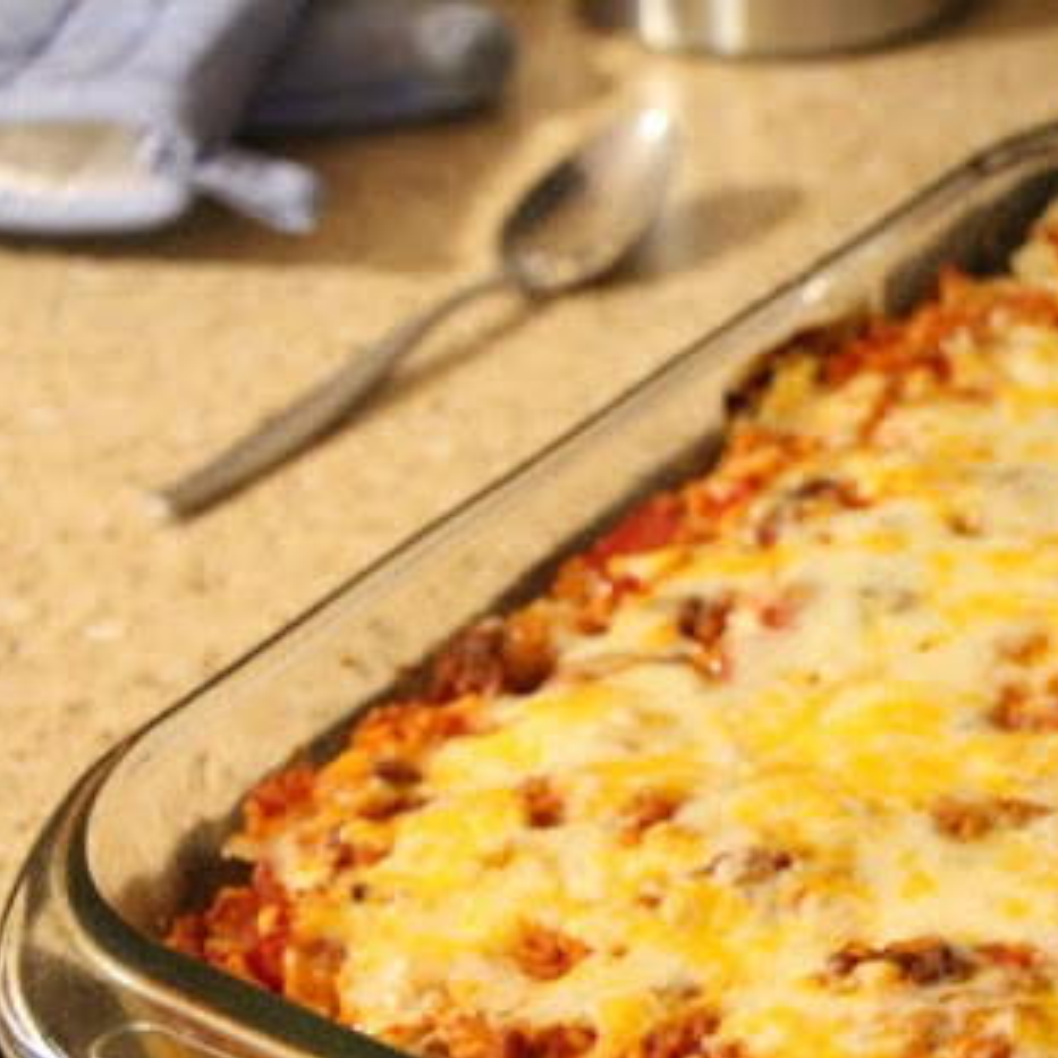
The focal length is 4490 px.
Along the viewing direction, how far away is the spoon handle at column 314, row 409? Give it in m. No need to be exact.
0.99 meters
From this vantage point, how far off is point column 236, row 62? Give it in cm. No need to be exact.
108 centimeters
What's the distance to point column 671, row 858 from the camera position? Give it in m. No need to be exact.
0.77 meters
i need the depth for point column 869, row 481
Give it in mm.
883 millimeters
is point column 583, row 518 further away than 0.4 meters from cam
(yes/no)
yes
